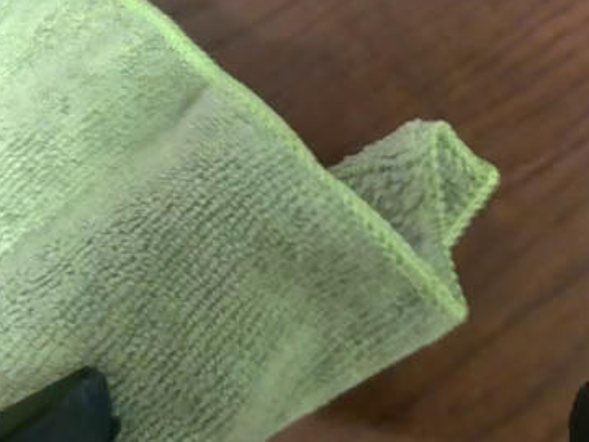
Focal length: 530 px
Seen from the camera, the surface at x=120, y=264 lies at a depth of 10.5 centimeters.
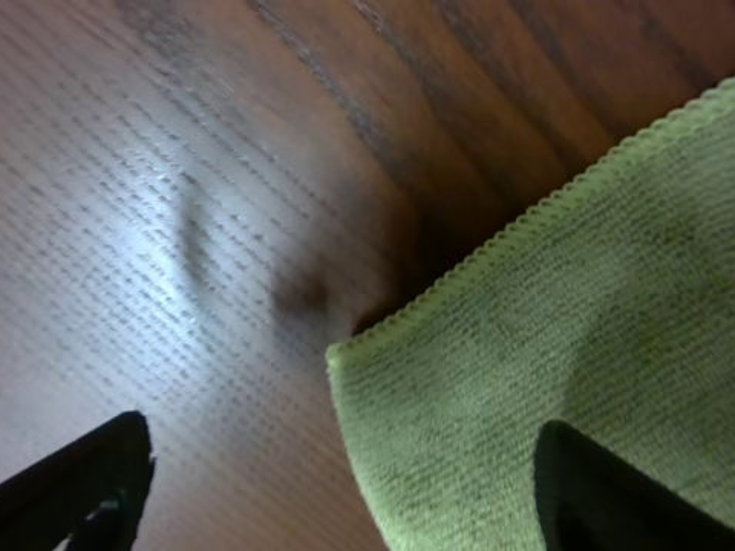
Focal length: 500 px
Seen from the camera, the surface at x=374, y=83 lies at a depth of 10.1 centimeters.
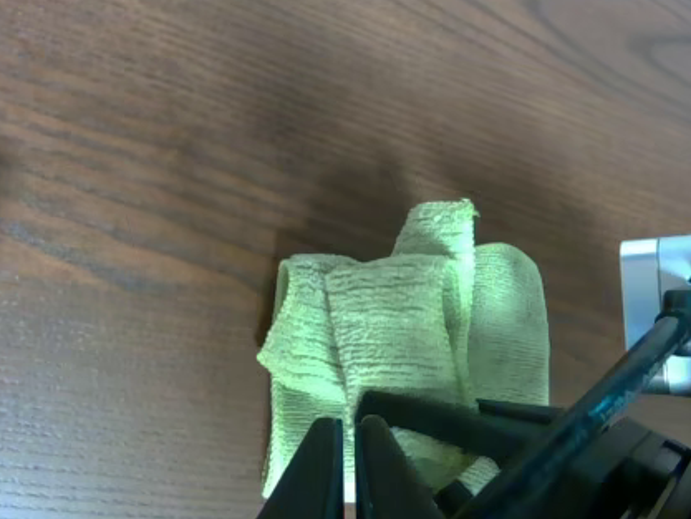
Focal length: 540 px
Seen from the camera, the surface at x=121, y=120 lies at a depth of 24.6 centimeters.
